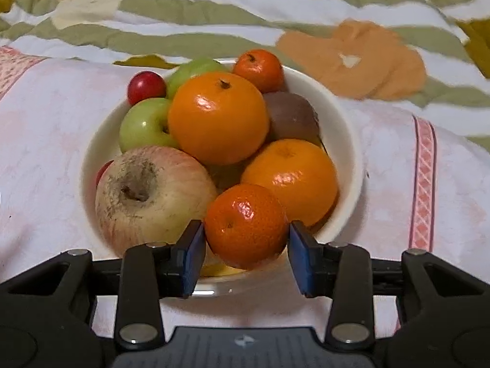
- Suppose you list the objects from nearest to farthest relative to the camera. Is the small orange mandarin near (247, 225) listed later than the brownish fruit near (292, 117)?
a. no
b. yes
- a
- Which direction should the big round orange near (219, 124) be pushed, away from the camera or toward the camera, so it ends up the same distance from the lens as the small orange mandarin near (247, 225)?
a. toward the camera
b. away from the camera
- a
